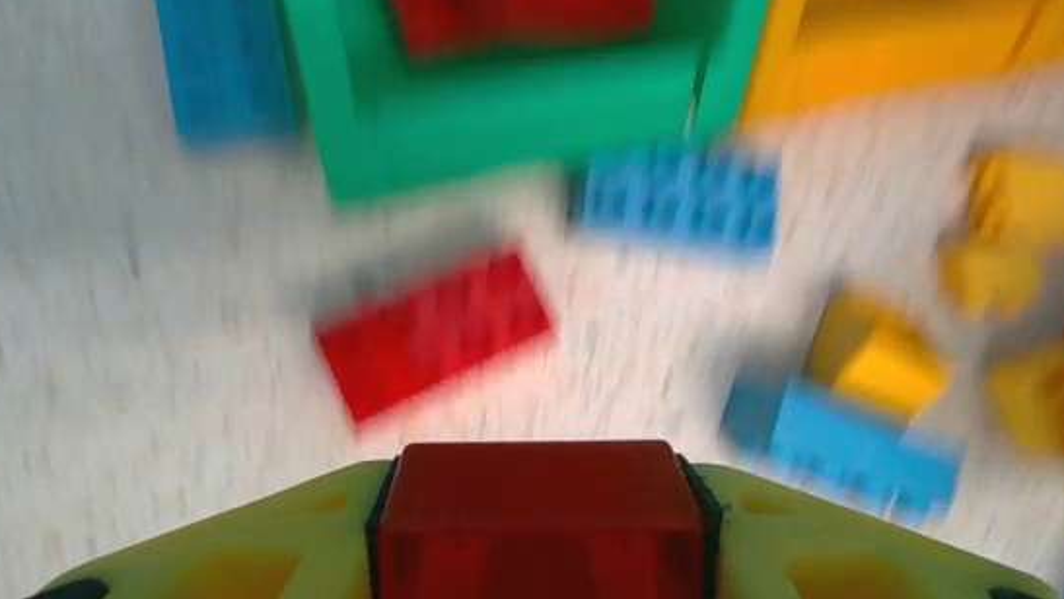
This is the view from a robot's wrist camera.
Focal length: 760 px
1. Estimate the red lego near (405, 345)'s real width, not how big it looks in the image.
a) 6 mm
b) 16 mm
c) 26 mm
d) 10 mm
c
2. Estimate the physical length of the red lego near (405, 345) from the picture.
a) 59 mm
b) 34 mm
a
3. need distance the red lego near (405, 345) to the blue lego near (228, 76)
a) 181 mm
b) 43 mm
c) 88 mm
c
